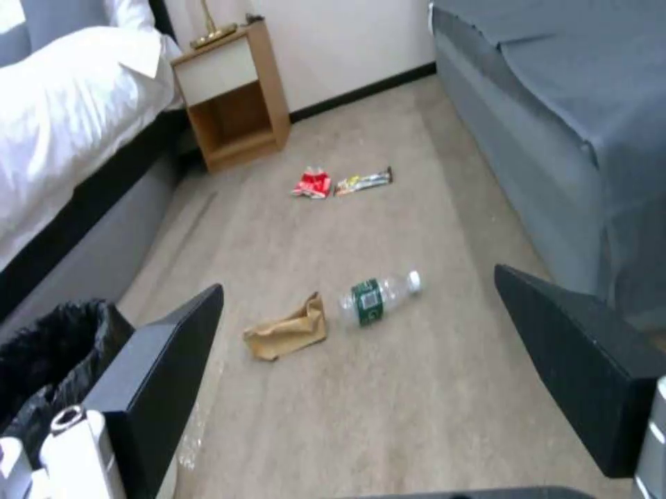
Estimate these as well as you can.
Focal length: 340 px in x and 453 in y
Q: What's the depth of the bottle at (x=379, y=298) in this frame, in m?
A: It's about 0.713 metres away.
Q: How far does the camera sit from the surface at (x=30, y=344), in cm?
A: Approximately 56.7 centimetres.
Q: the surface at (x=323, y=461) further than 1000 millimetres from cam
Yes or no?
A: No.
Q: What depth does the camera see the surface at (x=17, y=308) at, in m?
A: The surface at (x=17, y=308) sits about 0.861 metres away.
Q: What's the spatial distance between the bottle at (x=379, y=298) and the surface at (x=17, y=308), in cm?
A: Best guess: 90.2 centimetres.
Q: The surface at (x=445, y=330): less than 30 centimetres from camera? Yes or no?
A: No.
